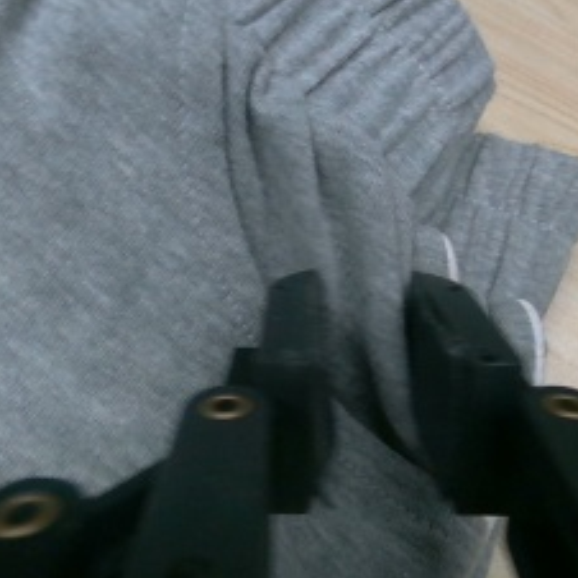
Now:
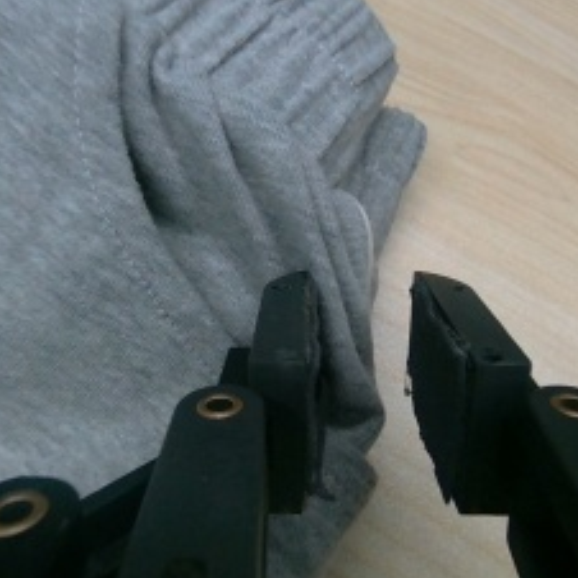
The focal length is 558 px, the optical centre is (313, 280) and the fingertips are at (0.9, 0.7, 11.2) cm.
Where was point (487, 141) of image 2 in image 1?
out of view
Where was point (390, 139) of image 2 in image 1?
[571, 194]
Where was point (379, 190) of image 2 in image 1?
[555, 251]
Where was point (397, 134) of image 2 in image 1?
out of view
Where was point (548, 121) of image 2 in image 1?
out of view
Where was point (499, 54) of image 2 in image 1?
out of view
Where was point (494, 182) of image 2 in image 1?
out of view
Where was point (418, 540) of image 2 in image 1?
out of view
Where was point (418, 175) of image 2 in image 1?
out of view
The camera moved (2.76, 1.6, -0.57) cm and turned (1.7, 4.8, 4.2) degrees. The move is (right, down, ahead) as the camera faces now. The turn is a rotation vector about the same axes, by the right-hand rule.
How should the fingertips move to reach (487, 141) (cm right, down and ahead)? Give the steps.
In image 1: out of view, so can't triangulate
Depth by eye ≈ 17.4 cm
Right of the camera = (x - centre x) · depth / focal length = (487 - 313) · 17.4 / 558 = 5.4 cm
Down from the camera = (y - centre y) · depth / focal length = (141 - 280) · 17.4 / 558 = -4.3 cm
From the fingertips = (right, down, depth) - fingertips = (5.4, -4.3, 17.4) - (0.9, 0.7, 11.2) = (4.5, -5.0, 6.2) cm
Is that point where the fingertips would close? no
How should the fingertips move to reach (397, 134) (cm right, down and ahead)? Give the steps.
In image 1: out of view, so can't triangulate
Depth by eye ≈ 12.7 cm
Right of the camera = (x - centre x) · depth / focal length = (397 - 313) · 12.7 / 558 = 1.9 cm
Down from the camera = (y - centre y) · depth / focal length = (134 - 280) · 12.7 / 558 = -3.3 cm
From the fingertips = (right, down, depth) - fingertips = (1.9, -3.3, 12.7) - (0.9, 0.7, 11.2) = (1.0, -4.0, 1.5) cm
Is that point where the fingertips would close? no
